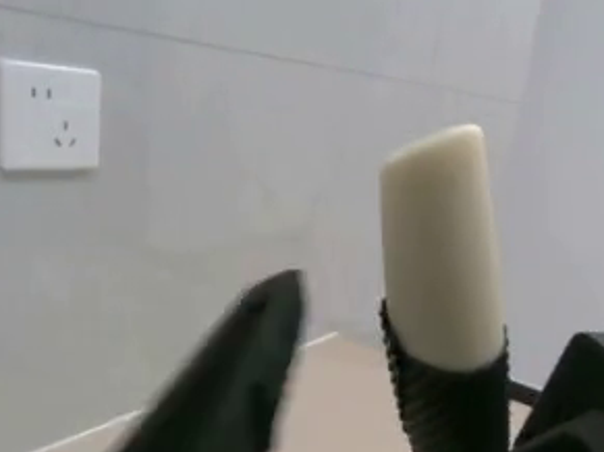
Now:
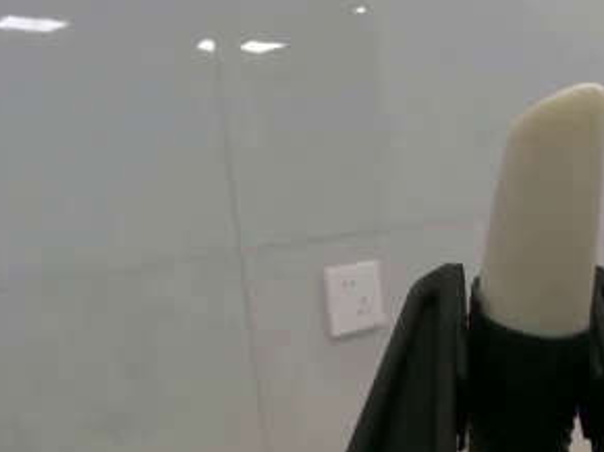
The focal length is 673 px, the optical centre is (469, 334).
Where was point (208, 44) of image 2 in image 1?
out of view
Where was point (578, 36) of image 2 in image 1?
out of view
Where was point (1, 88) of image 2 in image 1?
out of view
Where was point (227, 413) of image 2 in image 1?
out of view
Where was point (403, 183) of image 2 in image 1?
out of view
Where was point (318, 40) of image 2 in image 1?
out of view
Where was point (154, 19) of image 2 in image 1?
out of view
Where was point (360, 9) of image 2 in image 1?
out of view
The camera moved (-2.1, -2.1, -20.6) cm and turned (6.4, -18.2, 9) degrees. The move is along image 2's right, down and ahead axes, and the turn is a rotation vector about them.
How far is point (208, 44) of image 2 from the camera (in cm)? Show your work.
Same point in image 1: out of view, so can't triangulate
Estimated depth ≈ 61.0 cm
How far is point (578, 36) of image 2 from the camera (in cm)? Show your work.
Same point in image 1: out of view, so can't triangulate
Estimated depth ≈ 106.3 cm
